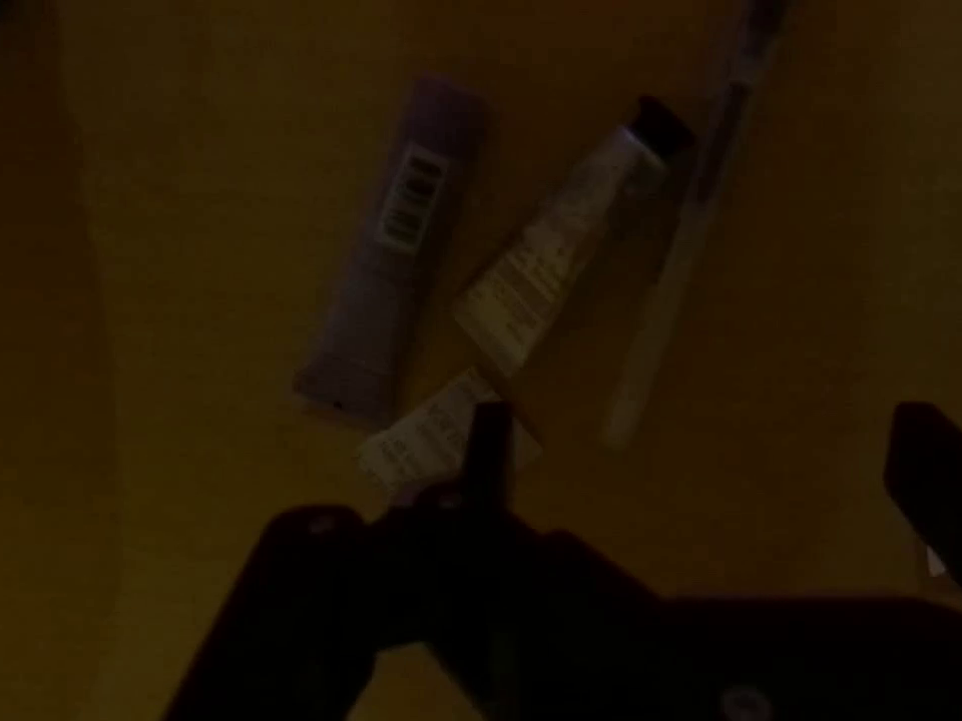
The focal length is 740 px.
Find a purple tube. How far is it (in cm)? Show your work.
Pixel: (348, 379)
Opposite edges: (338, 410), (468, 93)
Apparent size = sqrt((468 - 338)^2 + (410 - 93)^2) = 343 px
Real size: about 9.4 cm
Distance = focal length * real size / apparent size = 740 * 9.4 / 343 = 20.3 cm
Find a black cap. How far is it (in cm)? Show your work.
Pixel: (659, 128)
Opposite edges: (639, 109), (680, 150)
Apparent size = sqrt((680 - 639)^2 + (150 - 109)^2) = 58 px
Real size: about 1.4 cm
Distance = focal length * real size / apparent size = 740 * 1.4 / 58 = 17.9 cm
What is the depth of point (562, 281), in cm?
19.1
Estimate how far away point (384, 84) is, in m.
0.191
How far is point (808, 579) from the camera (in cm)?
22.3
